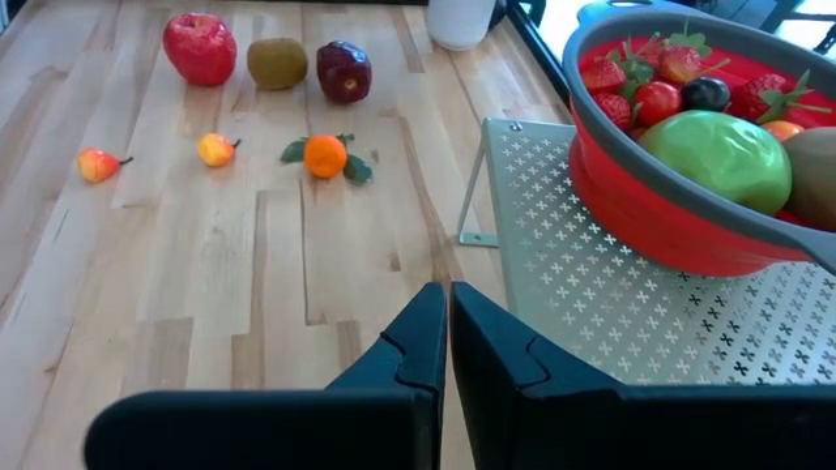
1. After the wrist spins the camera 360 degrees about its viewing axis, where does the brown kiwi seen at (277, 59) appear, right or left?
left
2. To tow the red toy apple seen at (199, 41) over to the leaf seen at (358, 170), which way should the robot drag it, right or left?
right
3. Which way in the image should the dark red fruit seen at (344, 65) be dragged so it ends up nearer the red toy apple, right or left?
left
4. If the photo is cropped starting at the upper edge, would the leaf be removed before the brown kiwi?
no
